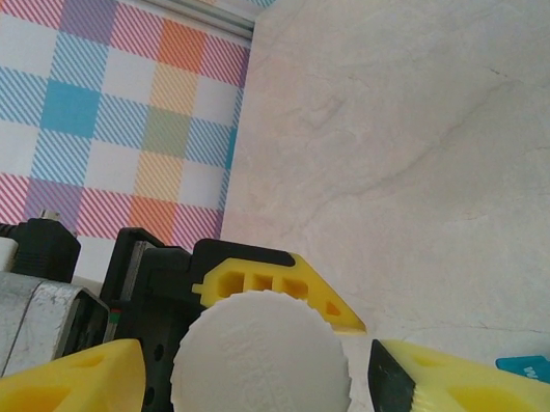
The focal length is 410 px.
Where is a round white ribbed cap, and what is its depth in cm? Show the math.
Position in the image: (260, 378)
Opposite edges: (172, 372), (348, 372)
Size in pixels = 348 - 172 = 176 px
True size ≈ 3.9 cm
Distance = focal length × true size / size in pixels = 410 × 3.9 / 176 = 9.1 cm
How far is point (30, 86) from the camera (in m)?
0.690
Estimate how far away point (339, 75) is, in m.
0.504
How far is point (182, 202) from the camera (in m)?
0.806
